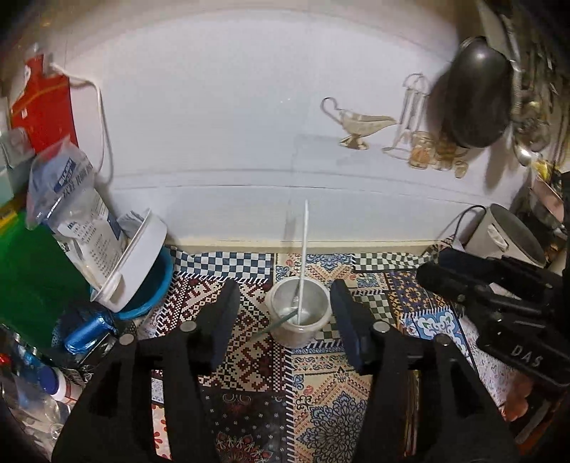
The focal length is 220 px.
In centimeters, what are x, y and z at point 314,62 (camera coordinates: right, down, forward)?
(4.1, -23.7, 24.3)

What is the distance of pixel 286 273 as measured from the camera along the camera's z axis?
44.8cm

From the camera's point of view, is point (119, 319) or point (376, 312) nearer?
point (119, 319)

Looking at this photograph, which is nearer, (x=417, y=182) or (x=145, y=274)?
(x=145, y=274)

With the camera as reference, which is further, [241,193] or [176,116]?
[241,193]

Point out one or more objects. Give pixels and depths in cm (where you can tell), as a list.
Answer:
- blue bowl (155, 284): 33.4 cm
- white stick utensil (304, 264)
- green box (32, 278)
- patterned mat (321, 410): 24.4 cm
- plastic bag (71, 210)
- dark pan (474, 96)

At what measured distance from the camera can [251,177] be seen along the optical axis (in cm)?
36.2

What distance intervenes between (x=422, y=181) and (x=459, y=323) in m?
0.34

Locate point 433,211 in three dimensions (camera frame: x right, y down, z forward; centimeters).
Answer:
(35.5, -4.4, 44.0)

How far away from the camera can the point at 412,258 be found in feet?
1.63

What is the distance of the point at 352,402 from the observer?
0.25 metres

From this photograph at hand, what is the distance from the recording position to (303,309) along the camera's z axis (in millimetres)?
338

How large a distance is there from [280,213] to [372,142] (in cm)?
21.2

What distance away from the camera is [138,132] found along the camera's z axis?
10.95 inches

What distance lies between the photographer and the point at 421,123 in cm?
30.4

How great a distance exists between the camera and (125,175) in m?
0.33

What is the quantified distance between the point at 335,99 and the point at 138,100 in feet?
1.02

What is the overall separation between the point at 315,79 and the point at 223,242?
0.35 meters
